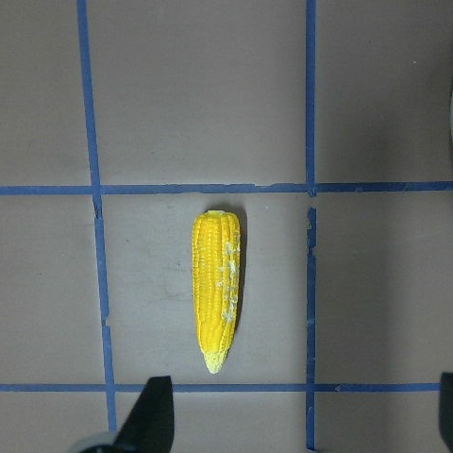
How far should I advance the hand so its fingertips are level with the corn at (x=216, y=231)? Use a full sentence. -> The forward distance from the fingertips along the gripper's axis to the corn at (x=216, y=231) is 29.1cm.
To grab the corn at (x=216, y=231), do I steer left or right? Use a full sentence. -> Compared with the jaws, the corn at (x=216, y=231) is off to the left.
